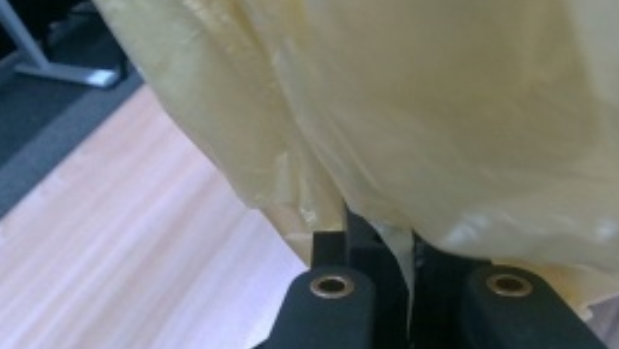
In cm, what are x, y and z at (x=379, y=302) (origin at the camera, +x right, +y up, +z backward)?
(1.2, -2.1, -8.6)

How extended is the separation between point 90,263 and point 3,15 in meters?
1.843

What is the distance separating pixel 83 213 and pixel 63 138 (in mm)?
1415

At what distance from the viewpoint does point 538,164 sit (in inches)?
3.03

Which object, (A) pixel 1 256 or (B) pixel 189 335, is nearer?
(B) pixel 189 335

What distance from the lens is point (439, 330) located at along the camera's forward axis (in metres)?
0.084

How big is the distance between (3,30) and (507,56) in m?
2.280

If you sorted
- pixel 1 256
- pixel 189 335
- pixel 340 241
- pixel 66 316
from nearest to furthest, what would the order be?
pixel 340 241 < pixel 189 335 < pixel 66 316 < pixel 1 256

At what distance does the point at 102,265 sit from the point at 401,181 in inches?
12.23

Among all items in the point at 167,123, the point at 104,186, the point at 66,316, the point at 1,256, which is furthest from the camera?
the point at 167,123

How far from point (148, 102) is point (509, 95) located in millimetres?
453

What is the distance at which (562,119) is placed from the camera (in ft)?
0.238

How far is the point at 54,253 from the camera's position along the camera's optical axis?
0.368 m

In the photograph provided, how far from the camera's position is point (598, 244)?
79mm

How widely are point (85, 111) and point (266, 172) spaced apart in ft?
5.927

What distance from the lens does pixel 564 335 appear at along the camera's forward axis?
0.062 m

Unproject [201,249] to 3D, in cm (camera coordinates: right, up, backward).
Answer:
(-7.0, -4.9, -34.2)

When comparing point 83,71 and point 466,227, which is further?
point 83,71

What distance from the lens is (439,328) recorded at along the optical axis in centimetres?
8.4

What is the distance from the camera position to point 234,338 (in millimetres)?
288

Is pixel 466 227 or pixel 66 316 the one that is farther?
pixel 66 316

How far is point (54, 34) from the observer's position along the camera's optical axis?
2222 mm

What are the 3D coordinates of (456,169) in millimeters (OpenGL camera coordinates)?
(23, 1, -80)
